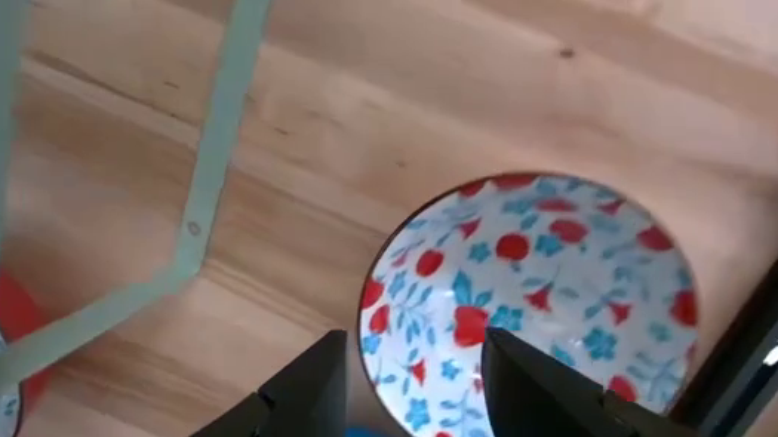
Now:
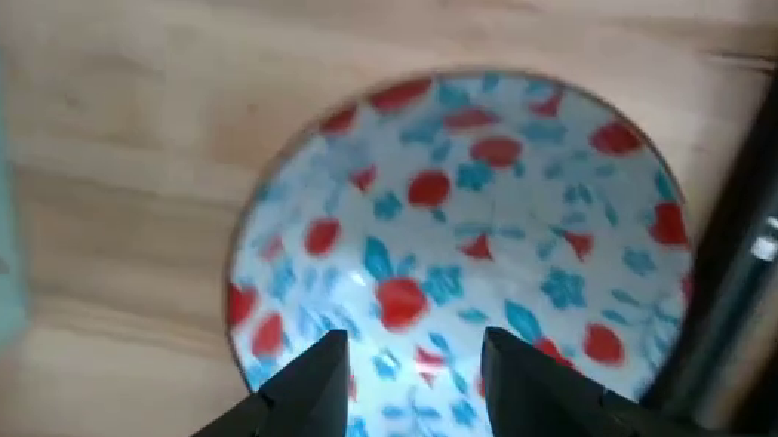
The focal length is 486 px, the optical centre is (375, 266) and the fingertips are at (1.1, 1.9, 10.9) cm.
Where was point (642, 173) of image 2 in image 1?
[672, 267]
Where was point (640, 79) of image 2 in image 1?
[695, 203]
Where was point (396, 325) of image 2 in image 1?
[463, 341]
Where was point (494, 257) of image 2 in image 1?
[551, 308]
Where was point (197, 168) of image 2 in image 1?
[350, 195]
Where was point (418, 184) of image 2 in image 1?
[505, 242]
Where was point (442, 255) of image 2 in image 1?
[511, 297]
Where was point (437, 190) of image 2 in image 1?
[518, 249]
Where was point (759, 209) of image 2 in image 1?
[769, 323]
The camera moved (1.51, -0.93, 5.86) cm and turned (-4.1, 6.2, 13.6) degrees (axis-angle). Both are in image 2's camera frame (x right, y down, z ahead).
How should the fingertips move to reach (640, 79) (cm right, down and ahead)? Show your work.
Same point in image 1: (695, 203)
Lens distortion: small
Corrected for the turn = (695, 203) rotated by (4.1, -6.2, -13.6) degrees = (603, 108)
Shift in x = 603 - 640 = -37 px
Pixels from centre = 603 - 375 = 228 px
Depth = (focal length * move right - pixels from centre * move ahead) / shift = (486 * 1.51 - 228 * 5.86) / (-37) = (733.86 - 1336.08) / (-37) = -602.22 / (-37) = 16.3 cm
Right of the camera ≈ 9.0 cm
Down from the camera ≈ -6.4 cm
From the fingertips = (right, down, depth) - fingertips = (9.0, -6.4, 16.3) - (1.1, 1.9, 10.9) = (7.9, -8.3, 5.4) cm
Between the fingers? no
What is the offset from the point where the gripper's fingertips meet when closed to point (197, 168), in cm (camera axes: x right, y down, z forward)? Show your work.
Same point in image 1: (350, 195)
Lens distortion: small
Corrected for the turn = (350, 195) rotated by (4.1, -6.2, -13.6) degrees = (276, 173)
Shift in x = 276 - 197 = 79 px
Pixels from centre = 276 - 375 = -99 px
Depth = (focal length * move right - pixels from centre * move ahead) / shift = (486 * 1.51 - (-99) * 5.86) / 79 = (733.86 - (-580.14)) / 79 = 1314 / 79 = 16.6 cm
Right of the camera = (x - centre x) * depth / focal length = (197 - 375) * 16.6 / 486 = -6.1 cm
Down from the camera = (y - centre y) * depth / focal length = (168 - 266) * 16.6 / 486 = -3.3 cm
From the fingertips = (right, down, depth) - fingertips = (-6.1, -3.3, 16.6) - (1.1, 1.9, 10.9) = (-7.2, -5.2, 5.7) cm
Between the fingers? no
